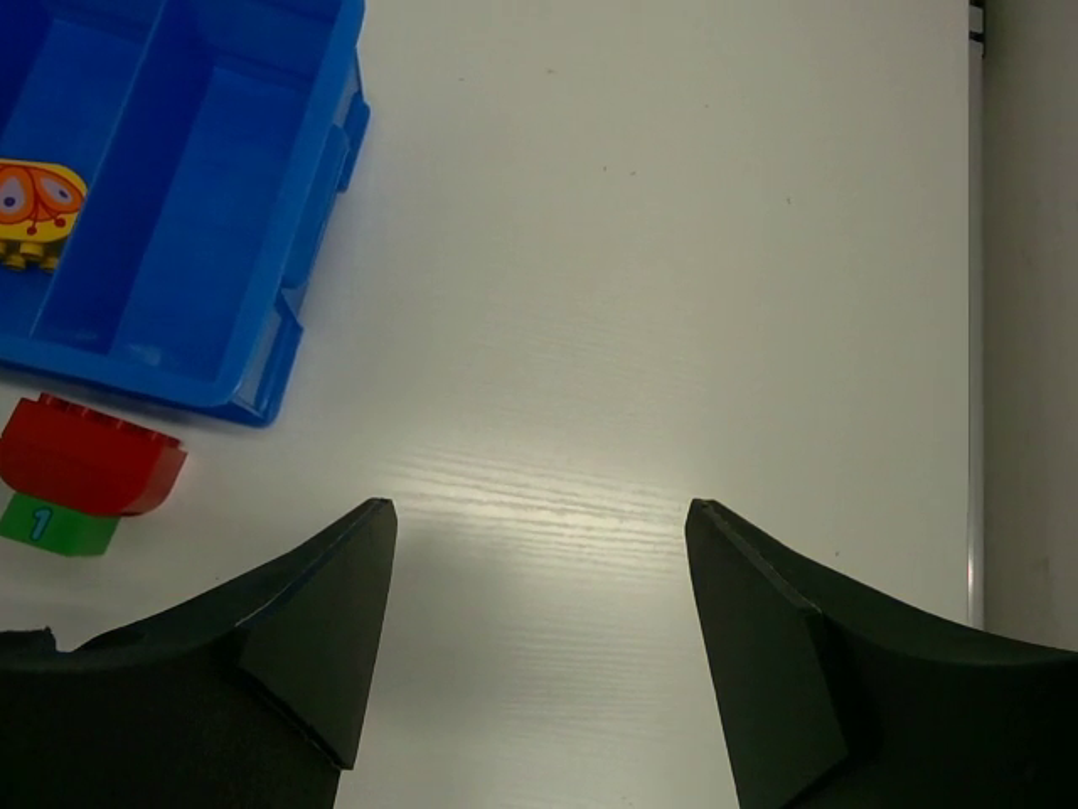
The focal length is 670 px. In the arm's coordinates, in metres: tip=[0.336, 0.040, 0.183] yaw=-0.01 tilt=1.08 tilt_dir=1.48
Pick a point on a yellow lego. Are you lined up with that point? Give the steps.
Yellow lego: at (42, 194)
Going straight down, the gripper lands at: (487, 536)
Error right in the picture ≈ -0.206 m
Error up in the picture ≈ 0.151 m
Picture right, in the arm's axes = (cos(yaw), sin(yaw)) = (cos(-0.01), sin(-0.01)) = (1.000, -0.010)
Picture up, in the arm's axes = (-sin(yaw), cos(yaw)) = (0.010, 1.000)
Move = error right × picture right + error up × picture up = -0.206 × (1.000, -0.010) + 0.151 × (0.010, 1.000) = (-0.204, 0.153) m
New position = tip + move = (0.336, 0.040) + (-0.204, 0.153) = (0.132, 0.193) m
Length of the move = √((-0.204)² + 0.153²) = 0.255 m
Lined up (within 0.02 m)? 0.255 ≥ 0.02, so no
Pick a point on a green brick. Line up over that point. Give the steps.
Green brick: at (39, 523)
Going straight down, the gripper lands at: (487, 536)
Error right in the picture ≈ -0.193 m
Error up in the picture ≈ 0.005 m
Picture right, in the arm's axes = (cos(yaw), sin(yaw)) = (cos(-0.01), sin(-0.01)) = (1.000, -0.010)
Picture up, in the arm's axes = (-sin(yaw), cos(yaw)) = (0.010, 1.000)
Move = error right × picture right + error up × picture up = -0.193 × (1.000, -0.010) + 0.005 × (0.010, 1.000) = (-0.193, 0.007) m
New position = tip + move = (0.336, 0.040) + (-0.193, 0.007) = (0.143, 0.047) m
Length of the move = √((-0.193)² + 0.007²) = 0.193 m
Lined up to begin with (within 0.02 m)? 0.193 ≥ 0.02, so no
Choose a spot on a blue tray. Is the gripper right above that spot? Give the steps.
Blue tray: at (211, 118)
Going straight down, the gripper lands at: (487, 536)
Error right in the picture ≈ -0.151 m
Error up in the picture ≈ 0.218 m
Picture right, in the arm's axes = (cos(yaw), sin(yaw)) = (cos(-0.01), sin(-0.01)) = (1.000, -0.010)
Picture up, in the arm's axes = (-sin(yaw), cos(yaw)) = (0.010, 1.000)
Move = error right × picture right + error up × picture up = -0.151 × (1.000, -0.010) + 0.218 × (0.010, 1.000) = (-0.149, 0.220) m
New position = tip + move = (0.336, 0.040) + (-0.149, 0.220) = (0.187, 0.260) m
Length of the move = √((-0.149)² + 0.220²) = 0.266 m
Lined up (within 0.02 m)? 0.266 ≥ 0.02, so no
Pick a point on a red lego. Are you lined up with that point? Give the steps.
Red lego: at (80, 459)
Going straight down, the gripper lands at: (487, 536)
Error right in the picture ≈ -0.180 m
Error up in the picture ≈ 0.032 m
Picture right, in the arm's axes = (cos(yaw), sin(yaw)) = (cos(-0.01), sin(-0.01)) = (1.000, -0.010)
Picture up, in the arm's axes = (-sin(yaw), cos(yaw)) = (0.010, 1.000)
Move = error right × picture right + error up × picture up = -0.180 × (1.000, -0.010) + 0.032 × (0.010, 1.000) = (-0.180, 0.034) m
New position = tip + move = (0.336, 0.040) + (-0.180, 0.034) = (0.156, 0.074) m
Length of the move = √((-0.180)² + 0.034²) = 0.183 m
Lined up (within 0.02 m)? 0.183 ≥ 0.02, so no
